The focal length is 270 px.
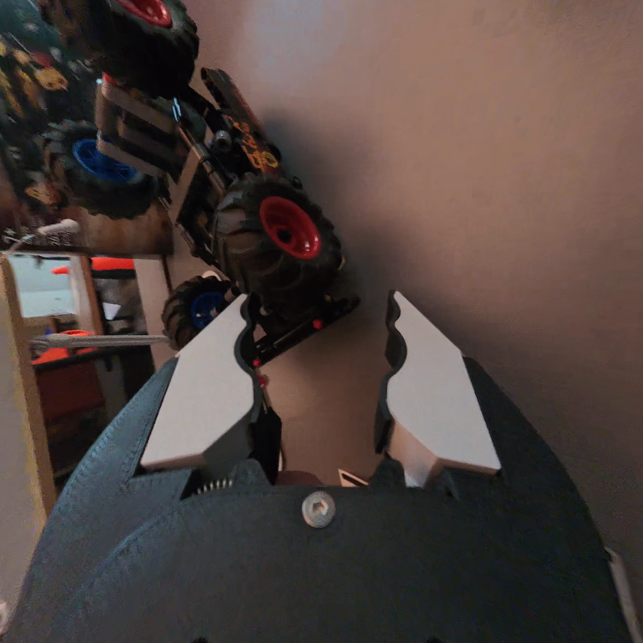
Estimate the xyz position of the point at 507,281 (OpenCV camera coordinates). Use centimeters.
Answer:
(7.9, -1.7, 11.4)

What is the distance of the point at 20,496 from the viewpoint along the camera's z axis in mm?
168

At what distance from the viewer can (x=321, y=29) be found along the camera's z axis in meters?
0.16

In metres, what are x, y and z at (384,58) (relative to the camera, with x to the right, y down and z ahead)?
(0.032, -0.133, 0.136)

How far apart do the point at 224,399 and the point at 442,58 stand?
0.17m

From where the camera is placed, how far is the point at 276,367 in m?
0.24

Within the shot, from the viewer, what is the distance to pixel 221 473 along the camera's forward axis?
6.6 cm

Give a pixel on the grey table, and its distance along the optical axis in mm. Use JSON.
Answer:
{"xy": [487, 174], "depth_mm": 114}

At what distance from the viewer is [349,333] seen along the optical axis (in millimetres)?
177

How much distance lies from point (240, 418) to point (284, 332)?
80 millimetres

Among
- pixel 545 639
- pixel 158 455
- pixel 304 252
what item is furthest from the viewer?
pixel 304 252

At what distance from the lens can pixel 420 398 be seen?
0.07 m

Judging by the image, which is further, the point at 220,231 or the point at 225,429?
the point at 220,231

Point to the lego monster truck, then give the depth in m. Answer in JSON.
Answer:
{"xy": [222, 174], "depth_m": 0.136}

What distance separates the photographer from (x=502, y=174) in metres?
0.11

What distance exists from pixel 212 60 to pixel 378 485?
1.116 feet

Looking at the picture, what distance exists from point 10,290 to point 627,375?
365mm

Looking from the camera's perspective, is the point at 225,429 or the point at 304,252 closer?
the point at 225,429

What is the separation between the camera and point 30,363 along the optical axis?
19.9 cm
